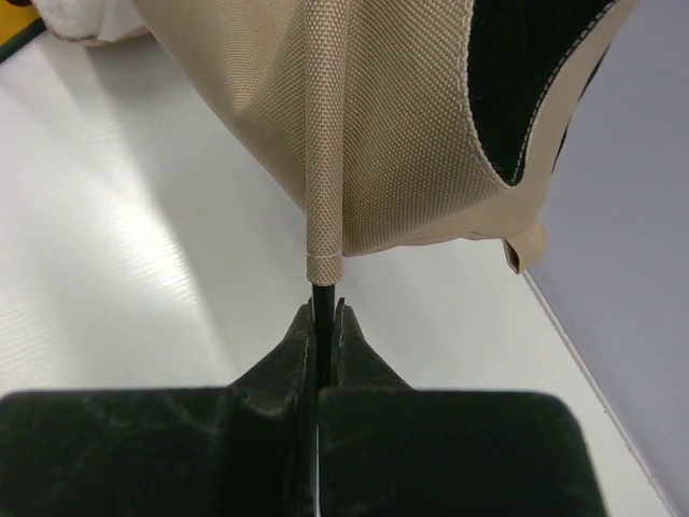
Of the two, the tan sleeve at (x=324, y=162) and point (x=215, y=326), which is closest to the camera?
The tan sleeve at (x=324, y=162).
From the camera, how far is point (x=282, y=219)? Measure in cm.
45.1 centimetres.
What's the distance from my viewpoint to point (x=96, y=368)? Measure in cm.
35.3 centimetres.
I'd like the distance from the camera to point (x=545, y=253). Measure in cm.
49.6 centimetres.
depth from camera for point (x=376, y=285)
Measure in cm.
45.3 centimetres.
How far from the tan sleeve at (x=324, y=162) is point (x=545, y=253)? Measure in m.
0.469 metres.
